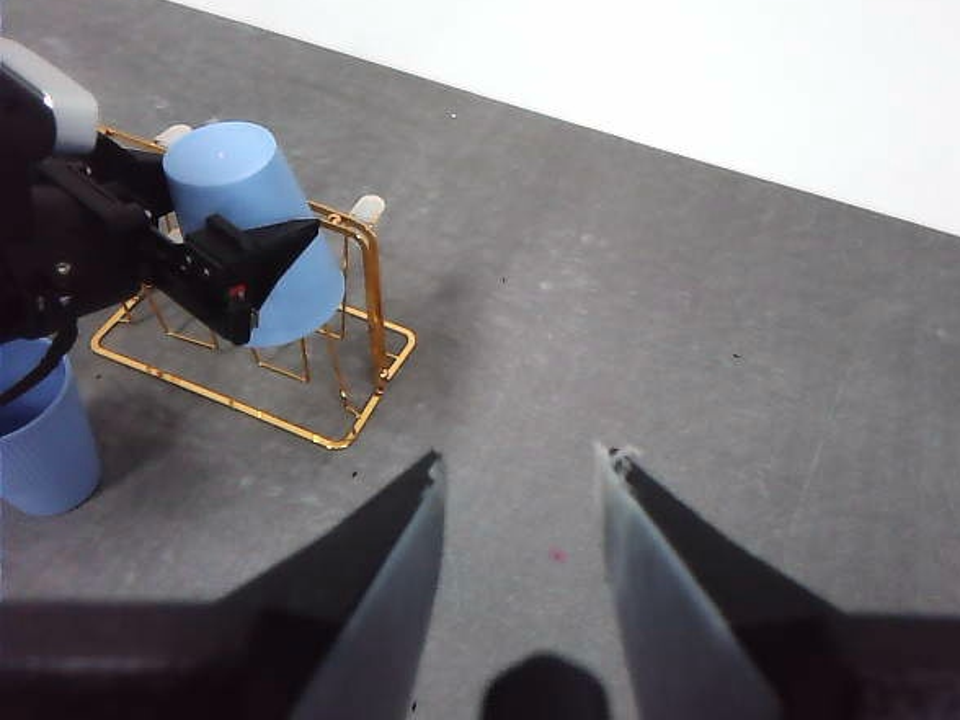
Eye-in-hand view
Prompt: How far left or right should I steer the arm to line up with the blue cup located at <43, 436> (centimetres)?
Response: 28.2 centimetres left.

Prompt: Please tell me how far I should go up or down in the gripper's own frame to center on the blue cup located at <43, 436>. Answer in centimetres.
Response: 14.1 centimetres down.

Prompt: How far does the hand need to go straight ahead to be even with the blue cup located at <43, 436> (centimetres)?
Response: Roughly 25.8 centimetres.

